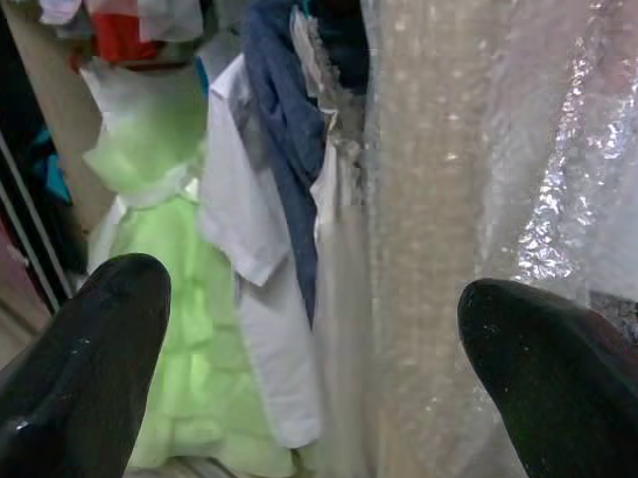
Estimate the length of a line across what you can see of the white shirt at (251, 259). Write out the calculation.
True span ≈ 39.4 cm
Opposite edges: (210, 95), (299, 445)
Apparent span = √((299 − 210)² + (445 − 95)²) = 361 px
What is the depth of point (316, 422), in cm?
52.7
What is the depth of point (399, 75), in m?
0.198
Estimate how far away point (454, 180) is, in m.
0.210
